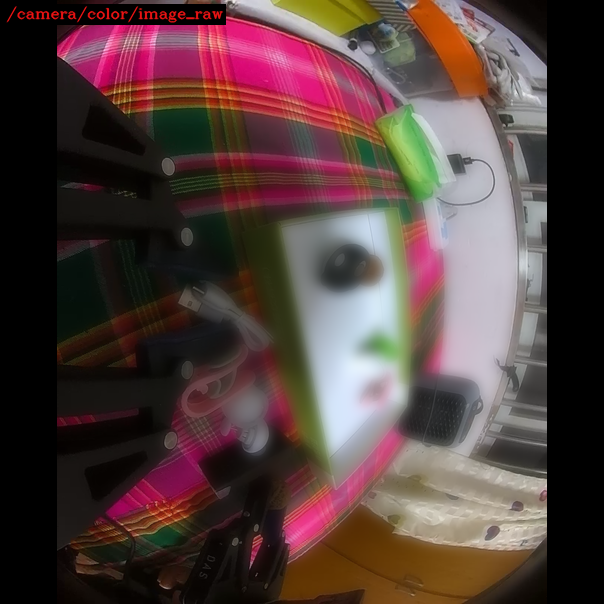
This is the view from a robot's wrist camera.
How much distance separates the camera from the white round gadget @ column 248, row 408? The depth is 0.125 m.
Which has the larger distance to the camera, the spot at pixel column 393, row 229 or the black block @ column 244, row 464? the spot at pixel column 393, row 229
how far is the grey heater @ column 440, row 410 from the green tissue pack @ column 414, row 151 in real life ~0.359 m
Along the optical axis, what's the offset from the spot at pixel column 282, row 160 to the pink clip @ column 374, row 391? 0.087 m more distance.
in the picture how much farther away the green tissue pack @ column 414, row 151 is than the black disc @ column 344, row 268 I'd say 0.069 m.
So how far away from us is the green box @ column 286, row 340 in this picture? Its depth is about 0.130 m.
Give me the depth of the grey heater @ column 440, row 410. The depth is 0.249 m.
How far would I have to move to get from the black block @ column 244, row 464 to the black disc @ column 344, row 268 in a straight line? Straight line: 0.153 m.
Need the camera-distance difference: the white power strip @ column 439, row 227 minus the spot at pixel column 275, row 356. Approximately 0.185 m.
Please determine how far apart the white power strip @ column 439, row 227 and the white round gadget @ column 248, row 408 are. Estimated: 0.402 m.
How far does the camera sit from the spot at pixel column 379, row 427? That's 0.234 m.
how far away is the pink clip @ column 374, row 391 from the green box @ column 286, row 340 Straight line: 0.158 m.
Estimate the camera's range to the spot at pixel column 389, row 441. Maybe 0.337 m.
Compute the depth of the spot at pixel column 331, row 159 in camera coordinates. Somewhere near 0.177 m.
